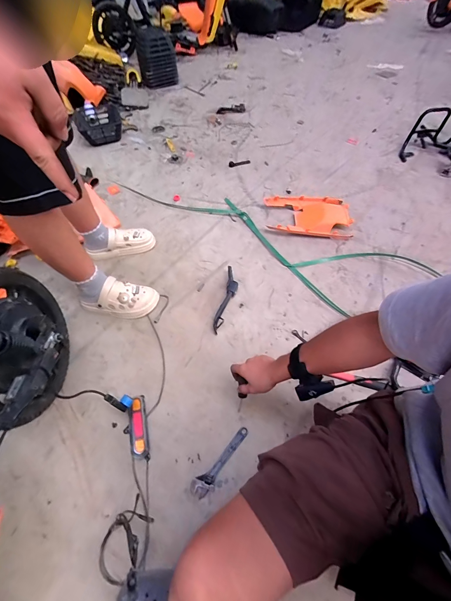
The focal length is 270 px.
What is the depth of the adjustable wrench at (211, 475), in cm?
67.7
